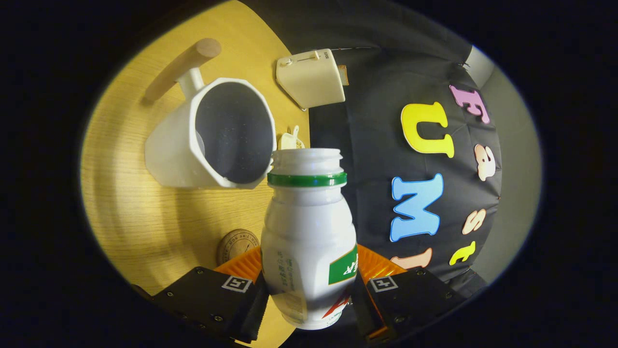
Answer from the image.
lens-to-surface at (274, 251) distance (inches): 2.8
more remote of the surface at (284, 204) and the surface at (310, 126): surface at (310, 126)
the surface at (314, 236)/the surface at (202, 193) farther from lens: surface at (202, 193)
